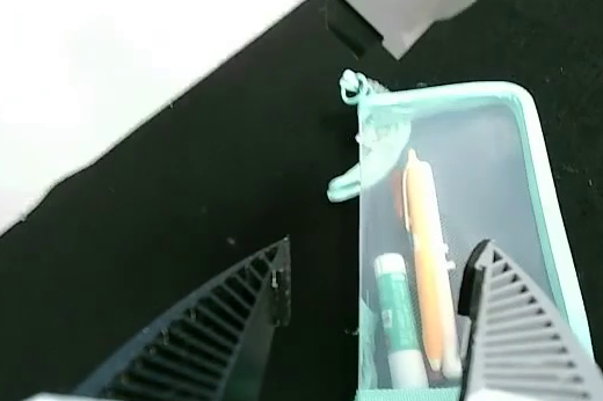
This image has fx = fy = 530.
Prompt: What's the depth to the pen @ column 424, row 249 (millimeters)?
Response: Depth: 315 mm.

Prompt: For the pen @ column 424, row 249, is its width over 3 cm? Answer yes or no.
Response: No

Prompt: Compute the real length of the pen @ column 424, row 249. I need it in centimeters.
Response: Around 14.5 cm long.

